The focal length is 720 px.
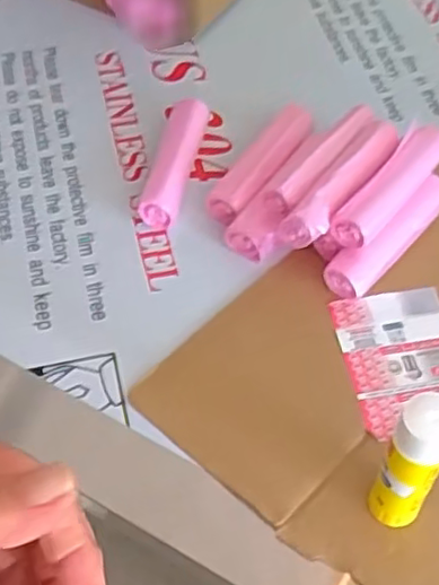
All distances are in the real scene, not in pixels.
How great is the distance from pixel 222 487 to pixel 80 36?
455 mm

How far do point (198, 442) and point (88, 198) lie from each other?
0.744ft

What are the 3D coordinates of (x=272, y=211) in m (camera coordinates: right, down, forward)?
(0.037, -0.054, 0.512)

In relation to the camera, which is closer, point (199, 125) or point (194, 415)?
point (194, 415)

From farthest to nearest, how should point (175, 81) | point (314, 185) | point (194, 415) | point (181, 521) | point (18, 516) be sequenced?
point (175, 81), point (314, 185), point (194, 415), point (181, 521), point (18, 516)

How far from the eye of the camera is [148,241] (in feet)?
1.772

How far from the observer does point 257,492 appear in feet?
1.343

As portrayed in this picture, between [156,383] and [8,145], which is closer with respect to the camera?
[156,383]

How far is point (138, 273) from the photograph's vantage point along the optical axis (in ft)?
1.696

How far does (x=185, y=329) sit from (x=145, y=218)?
9.7cm

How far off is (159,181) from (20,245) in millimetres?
111

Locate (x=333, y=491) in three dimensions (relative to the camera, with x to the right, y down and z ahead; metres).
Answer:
(0.067, 0.117, 0.406)

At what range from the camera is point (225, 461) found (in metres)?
0.422

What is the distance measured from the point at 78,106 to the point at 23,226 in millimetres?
138

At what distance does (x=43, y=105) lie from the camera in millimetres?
629

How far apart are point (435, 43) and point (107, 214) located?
346 millimetres

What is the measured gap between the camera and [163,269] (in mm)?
522

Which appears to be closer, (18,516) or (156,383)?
(18,516)

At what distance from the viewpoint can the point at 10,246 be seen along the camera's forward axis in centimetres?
53.6

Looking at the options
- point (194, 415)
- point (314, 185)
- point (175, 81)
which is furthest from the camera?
point (175, 81)

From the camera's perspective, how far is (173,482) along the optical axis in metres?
0.415

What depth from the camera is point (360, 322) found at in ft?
1.572

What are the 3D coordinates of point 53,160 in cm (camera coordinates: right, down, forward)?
(-13.0, -10.0, 58.9)
